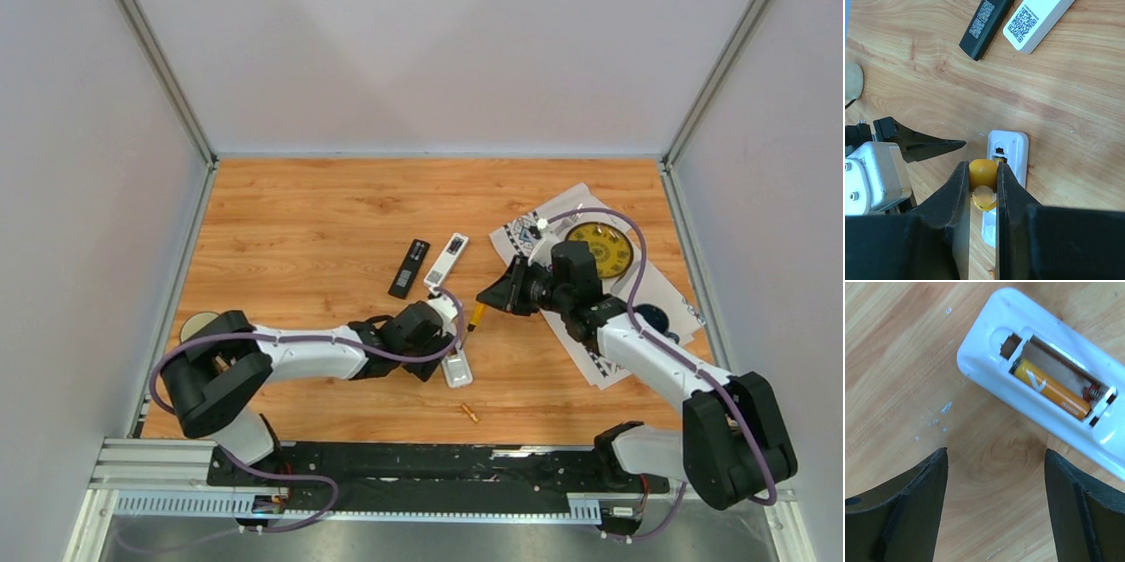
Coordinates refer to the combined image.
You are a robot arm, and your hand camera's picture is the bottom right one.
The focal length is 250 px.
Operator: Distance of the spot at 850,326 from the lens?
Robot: About 147mm.
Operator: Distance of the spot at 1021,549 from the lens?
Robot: About 165mm.
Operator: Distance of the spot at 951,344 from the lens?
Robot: About 144mm.
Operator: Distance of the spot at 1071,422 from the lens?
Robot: About 124mm.
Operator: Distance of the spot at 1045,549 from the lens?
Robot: About 163mm.
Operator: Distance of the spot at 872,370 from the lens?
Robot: About 151mm.
